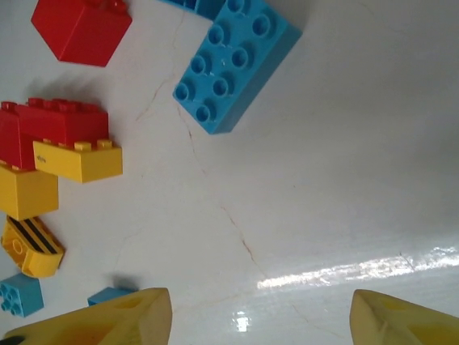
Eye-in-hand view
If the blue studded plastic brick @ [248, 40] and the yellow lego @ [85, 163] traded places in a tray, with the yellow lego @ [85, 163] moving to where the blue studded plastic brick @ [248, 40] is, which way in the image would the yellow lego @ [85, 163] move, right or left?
right

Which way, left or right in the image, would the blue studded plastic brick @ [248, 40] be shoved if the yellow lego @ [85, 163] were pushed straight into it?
right

